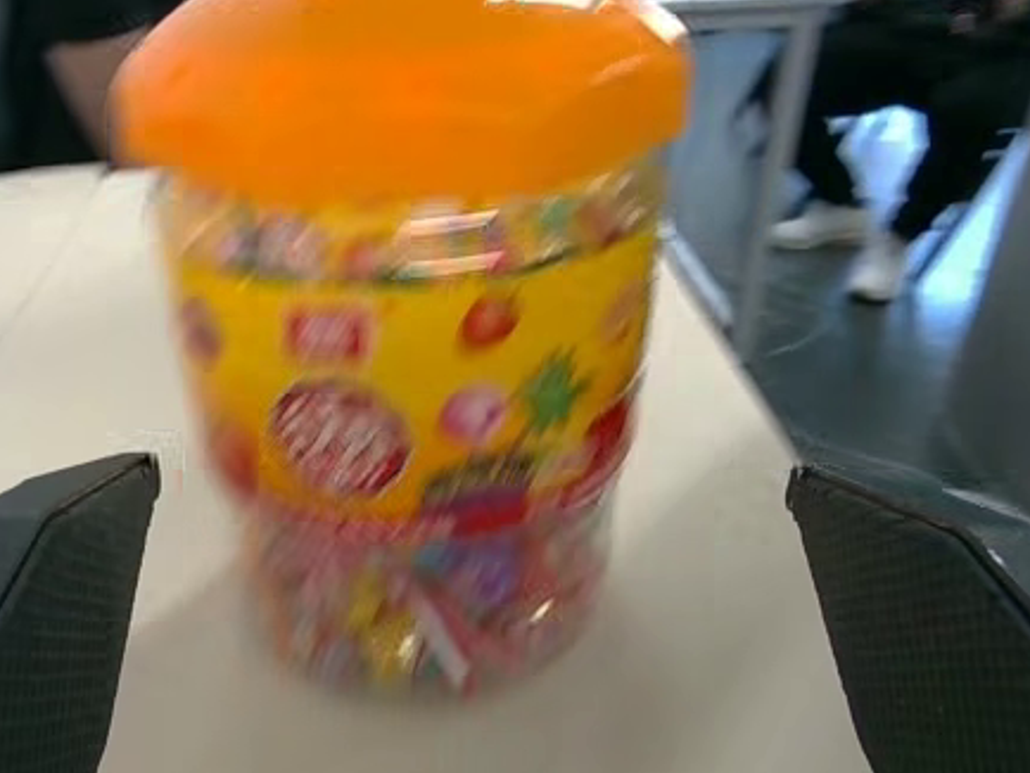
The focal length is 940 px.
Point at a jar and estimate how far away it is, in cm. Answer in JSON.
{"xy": [411, 337], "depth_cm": 18.8}
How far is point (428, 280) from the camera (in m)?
0.181
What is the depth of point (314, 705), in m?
0.269
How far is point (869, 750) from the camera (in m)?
0.086
